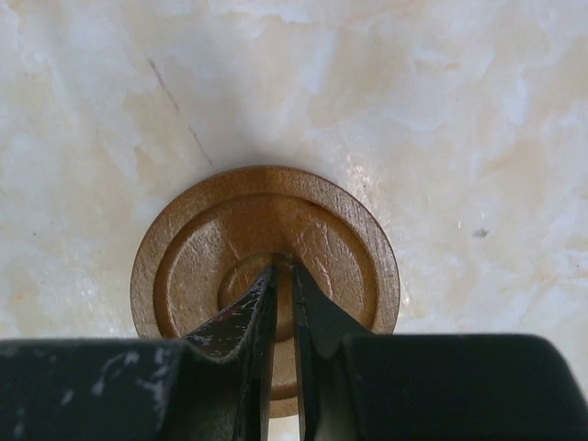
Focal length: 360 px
camera-to-spot at pixel x=430, y=257 distance - 16 cm
the spot at pixel x=559, y=220 camera depth - 16 cm
the spot at pixel x=530, y=56 camera depth - 14 cm
the spot at pixel x=332, y=104 depth - 14 cm
real distance the spot at pixel x=559, y=220 to the spot at pixel x=530, y=56 - 7 cm
the spot at pixel x=197, y=281 depth value - 15 cm
